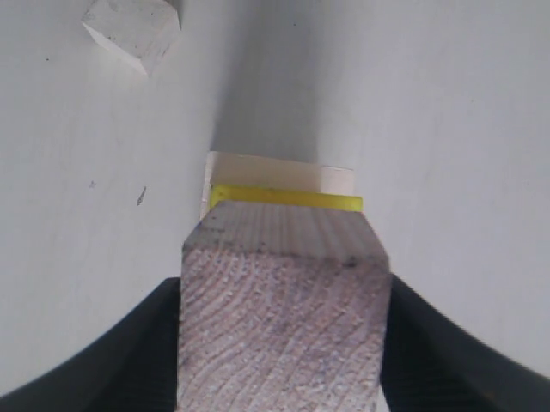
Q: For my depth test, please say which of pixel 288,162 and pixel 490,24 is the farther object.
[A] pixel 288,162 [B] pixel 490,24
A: [B]
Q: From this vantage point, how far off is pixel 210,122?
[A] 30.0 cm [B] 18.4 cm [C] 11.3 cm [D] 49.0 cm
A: [A]
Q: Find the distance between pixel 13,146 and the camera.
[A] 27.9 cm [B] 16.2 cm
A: [A]
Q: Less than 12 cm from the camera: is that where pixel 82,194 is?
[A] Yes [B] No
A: [B]
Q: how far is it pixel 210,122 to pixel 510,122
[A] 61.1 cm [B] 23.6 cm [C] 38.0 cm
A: [B]
